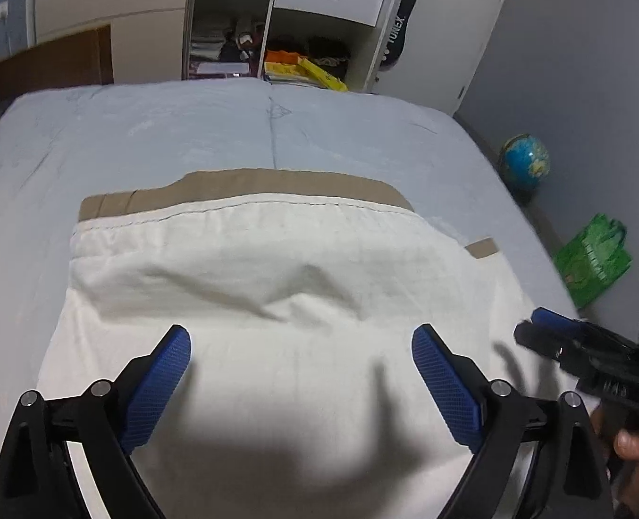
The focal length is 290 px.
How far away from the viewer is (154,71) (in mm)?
964

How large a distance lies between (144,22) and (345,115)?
1046mm

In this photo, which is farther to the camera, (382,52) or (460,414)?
(382,52)

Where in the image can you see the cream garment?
[283, 299]

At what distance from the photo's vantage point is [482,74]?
166.7cm

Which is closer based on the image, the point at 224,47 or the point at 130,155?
the point at 130,155

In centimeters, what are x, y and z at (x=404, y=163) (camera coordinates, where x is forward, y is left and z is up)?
(57.1, -18.0, 19.7)

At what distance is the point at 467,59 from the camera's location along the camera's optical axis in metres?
1.658

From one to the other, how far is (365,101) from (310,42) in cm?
115.1

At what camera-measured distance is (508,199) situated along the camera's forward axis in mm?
611

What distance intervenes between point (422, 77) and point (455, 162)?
1651 millimetres

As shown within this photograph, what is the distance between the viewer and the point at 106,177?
0.379 meters

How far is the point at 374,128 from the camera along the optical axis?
2.092ft

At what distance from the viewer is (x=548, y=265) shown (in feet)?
1.623

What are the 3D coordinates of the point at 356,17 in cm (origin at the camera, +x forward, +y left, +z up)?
(102.5, -19.8, 113.5)

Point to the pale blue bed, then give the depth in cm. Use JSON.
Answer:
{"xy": [218, 129], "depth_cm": 51.1}

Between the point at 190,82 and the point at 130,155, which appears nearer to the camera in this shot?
the point at 130,155

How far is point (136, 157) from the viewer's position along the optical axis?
0.420m

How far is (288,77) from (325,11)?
0.400 m
